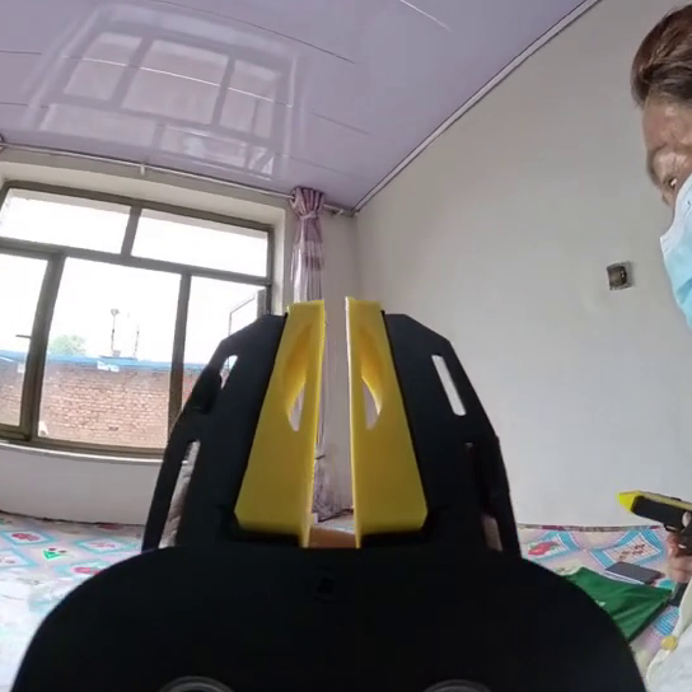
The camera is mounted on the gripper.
### Report the depth value at the spot at pixel 499,59. (Unit: meters) A rough figure will do. Answer in JSON.
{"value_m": 1.6}

### Where along the depth axis is the spot at pixel 157,295, counting from the camera in meters? A rough figure will do. Answer in JSON.
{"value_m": 2.4}

### What's the straight distance from the spot at pixel 547,326 over to the spot at pixel 157,295 in meters? A rough figure will do. Answer in JSON.
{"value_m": 2.5}

### Find the depth of the spot at pixel 377,193. (Unit: meters) A rough figure will do. Answer in JSON.
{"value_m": 2.9}

